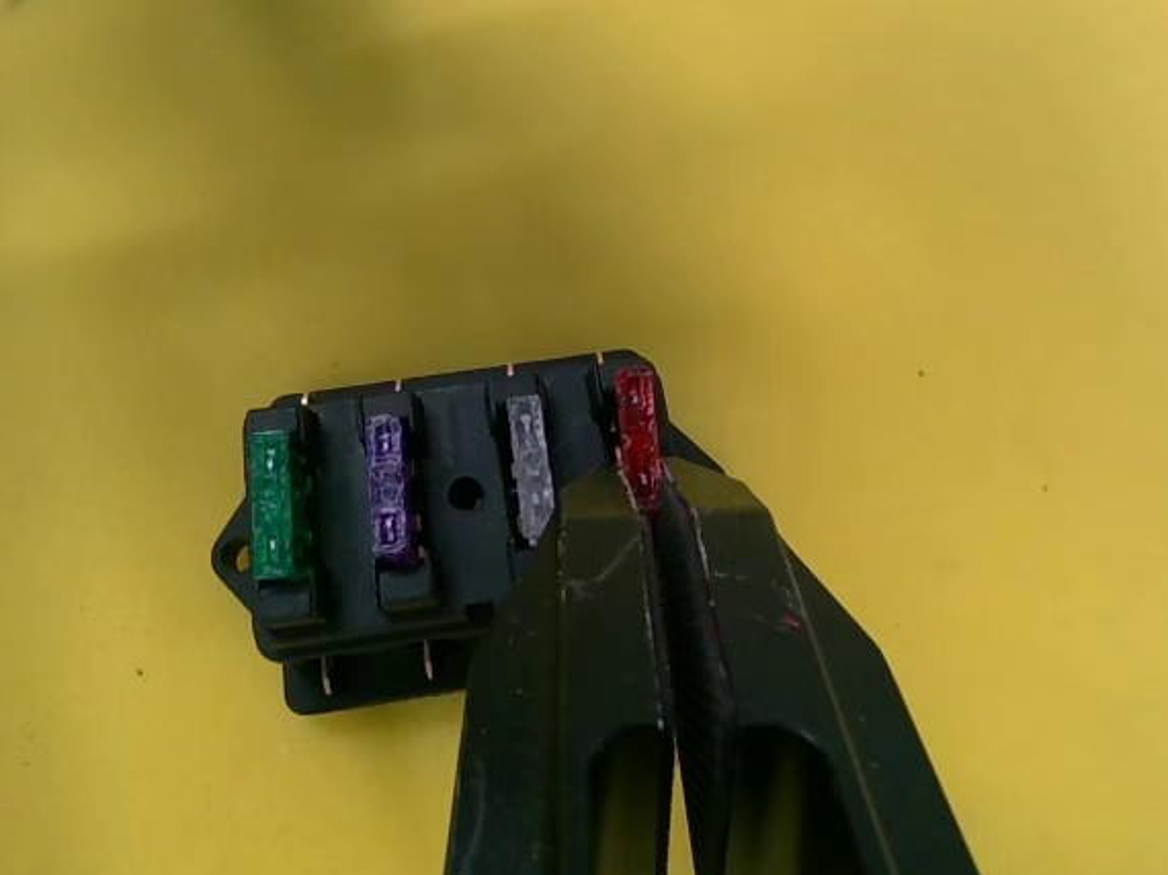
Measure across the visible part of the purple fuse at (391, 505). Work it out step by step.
Real span: about 2.1 cm
Endpoints: (385, 414), (395, 563)
Span in pixels = sqrt((395 - 385)^2 + (563 - 414)^2) = 149 px
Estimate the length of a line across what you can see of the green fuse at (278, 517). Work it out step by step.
Real span: about 2.0 cm
Endpoints: (277, 431), (280, 578)
Span in pixels = sqrt((280 - 277)^2 + (578 - 431)^2) = 147 px
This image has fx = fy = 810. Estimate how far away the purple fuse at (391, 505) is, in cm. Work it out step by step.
Distance = focal length * real span / span in pixels = 810 * 2.1 / 149 = 11.4 cm
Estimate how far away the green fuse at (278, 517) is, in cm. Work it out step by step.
Distance = focal length * real span / span in pixels = 810 * 2.0 / 147 = 11.0 cm
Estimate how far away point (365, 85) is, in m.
0.155
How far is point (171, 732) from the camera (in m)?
0.119
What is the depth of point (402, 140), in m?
0.152
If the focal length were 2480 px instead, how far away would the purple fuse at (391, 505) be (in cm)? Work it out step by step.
Distance = focal length * real span / span in pixels = 2480 * 2.1 / 149 = 35.0 cm
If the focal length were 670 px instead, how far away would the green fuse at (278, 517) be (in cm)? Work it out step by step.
Distance = focal length * real span / span in pixels = 670 * 2.0 / 147 = 9.1 cm
